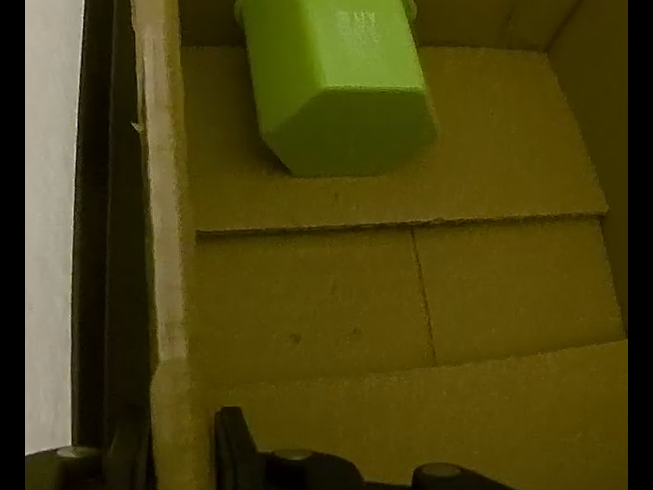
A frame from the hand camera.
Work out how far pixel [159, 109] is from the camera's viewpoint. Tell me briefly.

11.0 centimeters from the camera.

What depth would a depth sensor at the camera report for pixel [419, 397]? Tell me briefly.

I'd say 19.1 centimeters.

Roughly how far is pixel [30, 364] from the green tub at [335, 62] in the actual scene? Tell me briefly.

About 12.1 centimeters.

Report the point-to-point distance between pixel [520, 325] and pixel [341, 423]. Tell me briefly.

Estimated: 6.8 centimeters.

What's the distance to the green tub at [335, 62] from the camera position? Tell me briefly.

Approximately 16.8 centimeters.

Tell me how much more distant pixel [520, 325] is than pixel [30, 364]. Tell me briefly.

I'd say 2.8 centimeters.

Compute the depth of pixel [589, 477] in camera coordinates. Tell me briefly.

Looks like 19.8 centimeters.

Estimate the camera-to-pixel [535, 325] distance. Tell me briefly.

It's 21.2 centimeters away.

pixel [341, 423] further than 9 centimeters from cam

Yes.

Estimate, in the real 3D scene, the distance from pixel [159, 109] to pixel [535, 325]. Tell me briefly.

It's about 14.7 centimeters.

